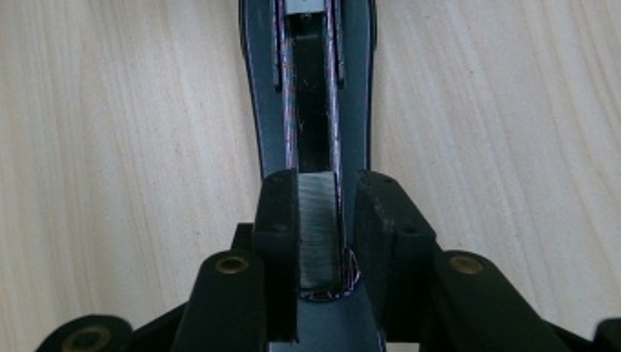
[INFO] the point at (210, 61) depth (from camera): 6.5 in.
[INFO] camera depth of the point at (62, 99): 6.6 in.
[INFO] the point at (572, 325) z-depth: 6.1 in.
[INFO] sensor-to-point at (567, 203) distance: 6.2 in.
